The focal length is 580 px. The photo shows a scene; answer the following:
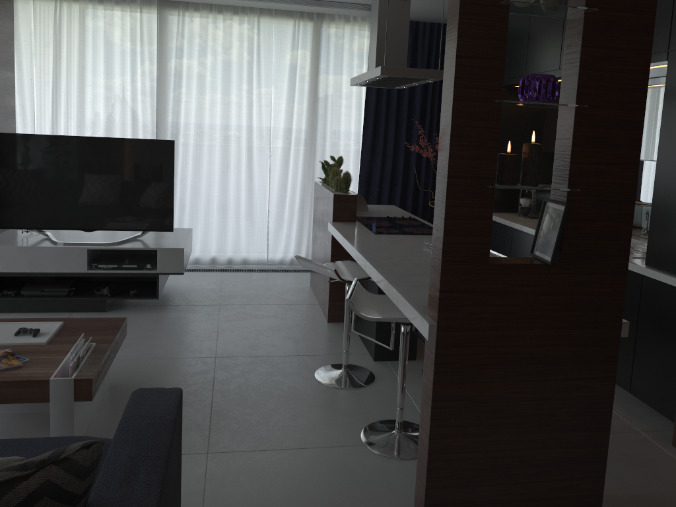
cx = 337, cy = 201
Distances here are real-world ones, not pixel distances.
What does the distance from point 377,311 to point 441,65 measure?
4053 mm

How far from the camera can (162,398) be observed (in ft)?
6.37

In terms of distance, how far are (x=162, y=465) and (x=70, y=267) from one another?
3.00 meters

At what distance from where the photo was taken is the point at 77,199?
433cm

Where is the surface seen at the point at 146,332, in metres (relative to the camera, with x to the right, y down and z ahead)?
(-1.30, 0.89, 3.96)

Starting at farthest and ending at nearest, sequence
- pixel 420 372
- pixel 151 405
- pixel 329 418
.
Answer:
1. pixel 420 372
2. pixel 329 418
3. pixel 151 405

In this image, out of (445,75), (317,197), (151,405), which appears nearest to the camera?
(151,405)

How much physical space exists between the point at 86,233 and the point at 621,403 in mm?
3975

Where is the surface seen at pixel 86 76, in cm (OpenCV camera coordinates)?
(-237, -118, 549)

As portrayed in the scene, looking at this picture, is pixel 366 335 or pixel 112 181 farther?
pixel 112 181

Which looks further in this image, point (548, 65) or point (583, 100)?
point (548, 65)

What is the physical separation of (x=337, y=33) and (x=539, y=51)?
84.8 inches

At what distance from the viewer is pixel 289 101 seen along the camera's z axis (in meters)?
5.78

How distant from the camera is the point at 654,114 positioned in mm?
3836

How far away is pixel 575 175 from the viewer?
207cm

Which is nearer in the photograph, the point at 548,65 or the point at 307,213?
the point at 548,65

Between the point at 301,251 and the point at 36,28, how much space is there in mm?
3257

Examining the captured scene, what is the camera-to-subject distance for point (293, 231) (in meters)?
6.01

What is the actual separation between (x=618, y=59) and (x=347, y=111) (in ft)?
13.2

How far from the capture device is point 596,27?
2012 millimetres

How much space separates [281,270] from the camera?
5834 mm

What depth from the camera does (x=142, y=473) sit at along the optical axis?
1.52 m

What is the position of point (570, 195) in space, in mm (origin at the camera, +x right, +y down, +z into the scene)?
(825, -20, 2074)
